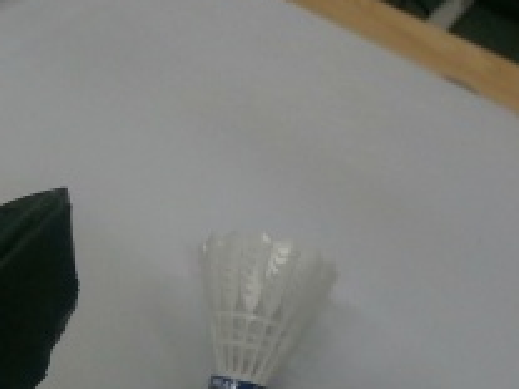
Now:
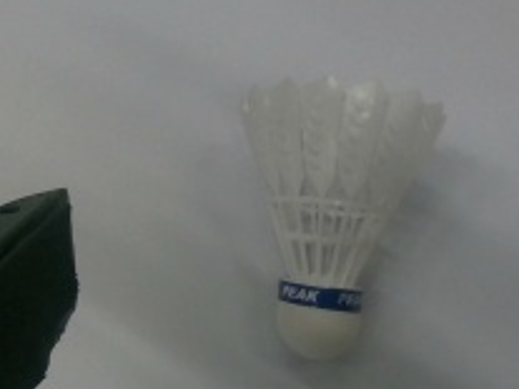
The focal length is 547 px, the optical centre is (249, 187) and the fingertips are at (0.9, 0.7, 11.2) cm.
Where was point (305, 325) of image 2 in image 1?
out of view
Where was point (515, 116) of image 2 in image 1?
[389, 286]
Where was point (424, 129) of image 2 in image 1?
[322, 278]
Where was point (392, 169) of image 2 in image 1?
[298, 300]
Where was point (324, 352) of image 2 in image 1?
out of view
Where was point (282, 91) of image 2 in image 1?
[230, 238]
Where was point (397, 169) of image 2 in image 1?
[302, 301]
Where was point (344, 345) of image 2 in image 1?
out of view
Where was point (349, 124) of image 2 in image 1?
[273, 265]
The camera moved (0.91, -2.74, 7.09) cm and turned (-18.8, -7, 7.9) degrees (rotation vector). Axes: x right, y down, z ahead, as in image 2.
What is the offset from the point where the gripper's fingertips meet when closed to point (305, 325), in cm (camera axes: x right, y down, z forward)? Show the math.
In image 1: out of view, so can't triangulate
Estimated depth: about 15.8 cm
Right of the camera = (x - centre x) * depth / focal length = (305 - 249) * 15.8 / 547 = 1.6 cm
Down from the camera = (y - centre y) * depth / focal length = (325 - 187) * 15.8 / 547 = 4.0 cm
Offset = (right, down, depth) - fingertips = (1.6, 4.0, 15.8) - (0.9, 0.7, 11.2) = (0.7, 3.3, 4.6) cm
Would the fingertips close on that exact spot? no
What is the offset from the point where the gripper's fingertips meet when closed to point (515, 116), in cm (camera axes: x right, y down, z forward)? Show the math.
In image 1: (389, 286)
Lens distortion: small
Without the rotation = (389, 286) rotated by (18.8, 7, -7.9) degrees = (464, 80)
Shift in x = 464 - 515 = -51 px
Pixels from centre = 464 - 249 = 215 px
Depth = (focal length * move right - pixels from centre * move ahead) / shift = (547 * 0.91 - 215 * 7.09) / (-51) = (497.77 - 1524.35) / (-51) = -1026.58 / (-51) = 20.1 cm
Right of the camera = (x - centre x) * depth / focal length = (515 - 249) * 20.1 / 547 = 9.8 cm
Down from the camera = (y - centre y) * depth / focal length = (116 - 187) * 20.1 / 547 = -2.6 cm
Offset = (right, down, depth) - fingertips = (9.8, -2.6, 20.1) - (0.9, 0.7, 11.2) = (8.9, -3.3, 8.9) cm
Would the fingertips close on that exact spot? no
